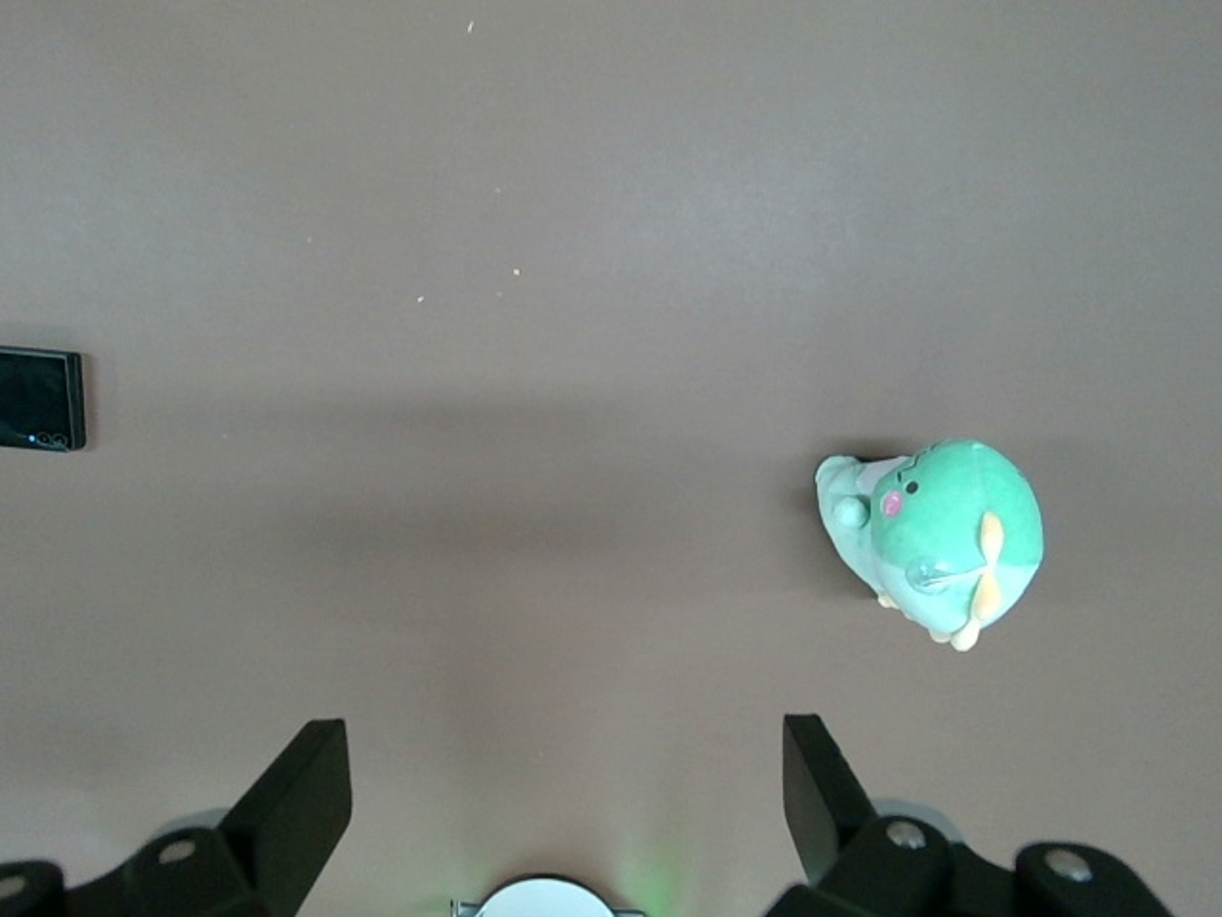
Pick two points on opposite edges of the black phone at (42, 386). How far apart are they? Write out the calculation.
Actual size ≈ 8.3 cm
Edges: (42, 350), (42, 449)
Size in pixels = 449 - 350 = 99 px
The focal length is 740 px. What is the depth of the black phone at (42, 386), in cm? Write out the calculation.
Depth = focal length * actual size / size in pixels = 740 * 8.3 / 99 = 62.0 cm
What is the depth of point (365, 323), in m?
0.597
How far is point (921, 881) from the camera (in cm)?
9.4
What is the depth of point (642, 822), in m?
0.688
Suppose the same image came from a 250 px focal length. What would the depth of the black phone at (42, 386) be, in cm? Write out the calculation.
Depth = focal length * actual size / size in pixels = 250 * 8.3 / 99 = 21.0 cm
